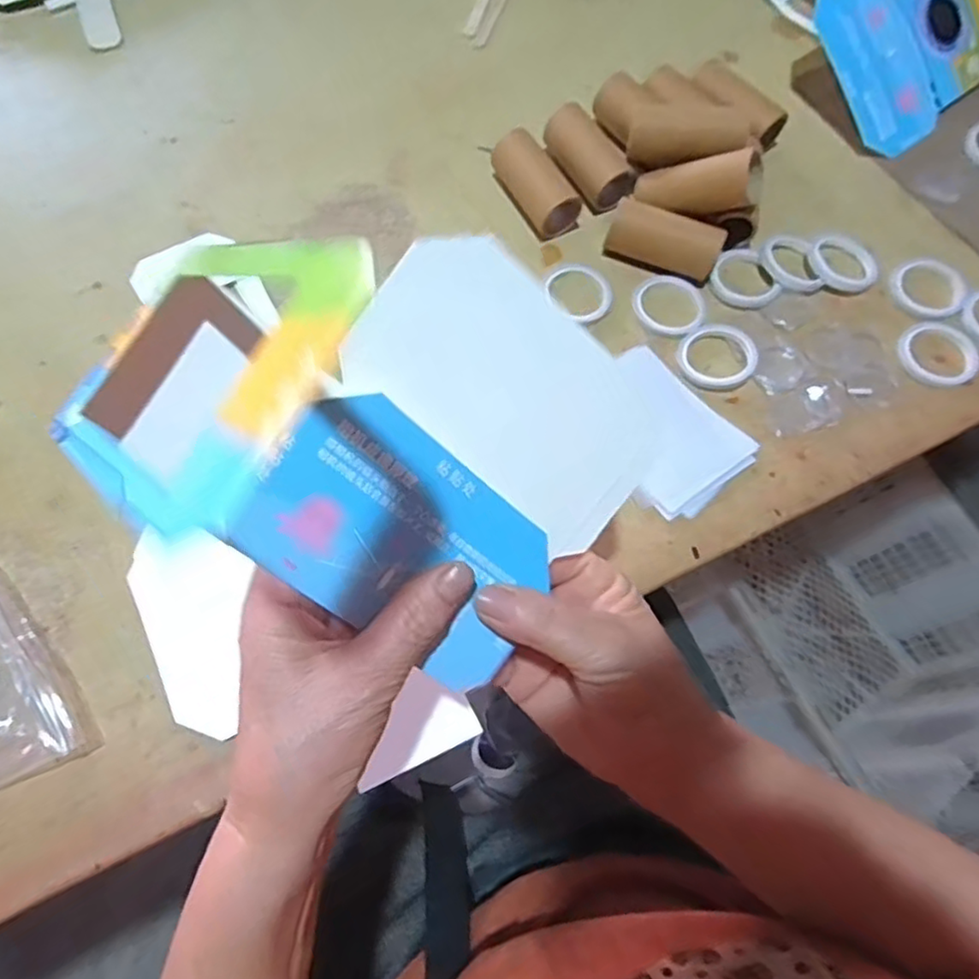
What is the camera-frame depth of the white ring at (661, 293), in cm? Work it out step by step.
Edges: (632, 307), (706, 307)
True span parallel to the image plane ~ 5.0 cm
Apparent span = 706 - 632 = 74 px
Focal length ~ 630 px
Depth = focal length * true span / apparent span = 630 * 5.0 / 74 = 42.6 cm
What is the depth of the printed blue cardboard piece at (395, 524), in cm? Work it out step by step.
Edges: (263, 470), (509, 654)
True span parallel to the image plane ~ 11.6 cm
Apparent span = sqrt((509 - 263)**2 + (654 - 470)**2) = 307 px
Depth = focal length * true span / apparent span = 630 * 11.6 / 307 = 23.8 cm
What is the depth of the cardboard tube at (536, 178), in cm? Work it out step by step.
Edges: (501, 138), (569, 231)
True span parallel to the image plane ~ 8.2 cm
Apparent span = sqrt((569 - 501)**2 + (231 - 138)**2) = 115 px
Depth = focal length * true span / apparent span = 630 * 8.2 / 115 = 44.9 cm
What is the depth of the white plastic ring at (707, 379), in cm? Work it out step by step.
Edges: (676, 356), (758, 356)
True span parallel to the image plane ~ 5.3 cm
Apparent span = 758 - 676 = 82 px
Depth = focal length * true span / apparent span = 630 * 5.3 / 82 = 40.7 cm
